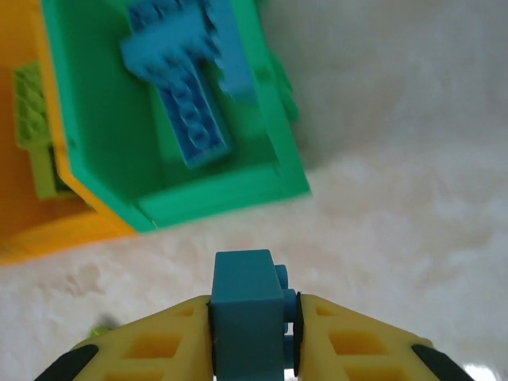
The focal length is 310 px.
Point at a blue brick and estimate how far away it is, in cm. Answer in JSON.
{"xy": [251, 344], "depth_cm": 8.3}
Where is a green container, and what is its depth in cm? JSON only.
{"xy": [124, 152], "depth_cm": 20.2}
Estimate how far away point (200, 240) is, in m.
0.236
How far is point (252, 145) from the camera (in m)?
0.220
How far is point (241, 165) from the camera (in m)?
0.222
